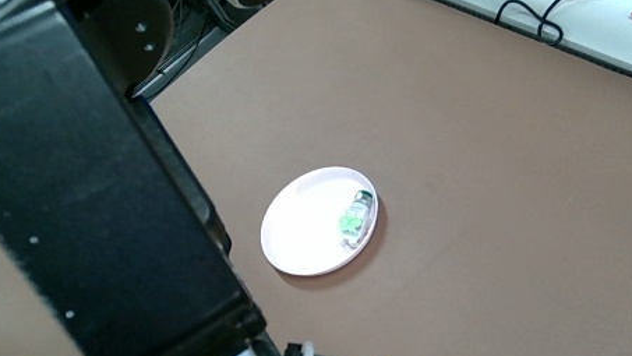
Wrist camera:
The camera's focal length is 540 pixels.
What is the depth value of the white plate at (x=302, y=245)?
79.0 centimetres.
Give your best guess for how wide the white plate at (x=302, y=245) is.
18.5 centimetres.
